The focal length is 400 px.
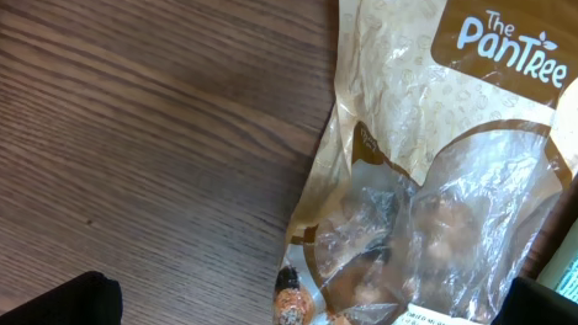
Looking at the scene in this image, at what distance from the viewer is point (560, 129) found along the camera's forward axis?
171 millimetres

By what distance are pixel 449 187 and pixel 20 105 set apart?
8.85 inches

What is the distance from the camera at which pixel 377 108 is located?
6.59 inches

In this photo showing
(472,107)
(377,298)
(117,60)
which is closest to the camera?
(472,107)

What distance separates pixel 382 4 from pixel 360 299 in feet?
0.430

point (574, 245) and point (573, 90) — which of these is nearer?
point (573, 90)

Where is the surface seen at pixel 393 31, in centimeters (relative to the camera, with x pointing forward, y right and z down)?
(15.7, 4.2, -5.2)

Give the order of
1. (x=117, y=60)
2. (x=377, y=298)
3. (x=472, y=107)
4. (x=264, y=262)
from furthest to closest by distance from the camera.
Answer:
(x=264, y=262) > (x=117, y=60) > (x=377, y=298) > (x=472, y=107)

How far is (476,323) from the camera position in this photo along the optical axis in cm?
18.7

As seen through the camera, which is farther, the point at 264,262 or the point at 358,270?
the point at 264,262

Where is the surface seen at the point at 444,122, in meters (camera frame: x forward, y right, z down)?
(0.164, 0.065, -0.017)

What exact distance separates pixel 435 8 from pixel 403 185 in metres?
0.074

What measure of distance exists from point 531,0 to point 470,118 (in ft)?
0.174

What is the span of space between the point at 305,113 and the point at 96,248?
0.480 ft

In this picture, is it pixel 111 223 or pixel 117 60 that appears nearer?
pixel 117 60

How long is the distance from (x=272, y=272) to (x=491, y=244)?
117mm

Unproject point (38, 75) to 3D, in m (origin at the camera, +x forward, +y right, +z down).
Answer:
(0.215, -0.133, -0.046)

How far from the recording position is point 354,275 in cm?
18.9

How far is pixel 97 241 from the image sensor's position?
0.782ft

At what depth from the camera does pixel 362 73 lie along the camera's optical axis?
0.167 meters

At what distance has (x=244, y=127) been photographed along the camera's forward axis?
0.212 m

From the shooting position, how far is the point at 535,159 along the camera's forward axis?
0.569 feet

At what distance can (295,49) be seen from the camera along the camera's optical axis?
0.653ft
